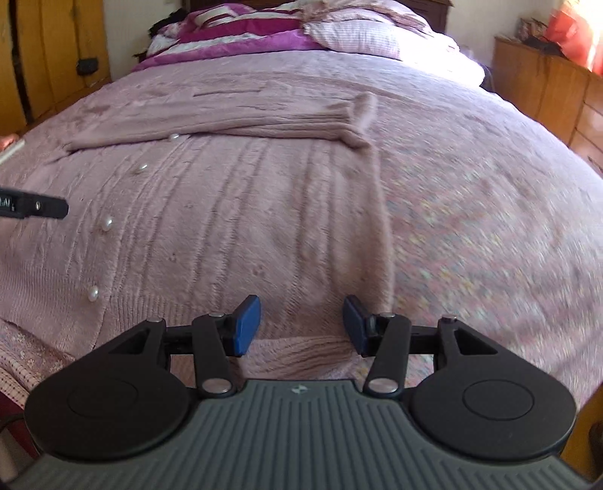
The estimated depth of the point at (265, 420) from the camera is 46 millimetres.
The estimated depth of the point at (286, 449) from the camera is 39 millimetres.
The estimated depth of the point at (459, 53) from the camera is 1093 millimetres.
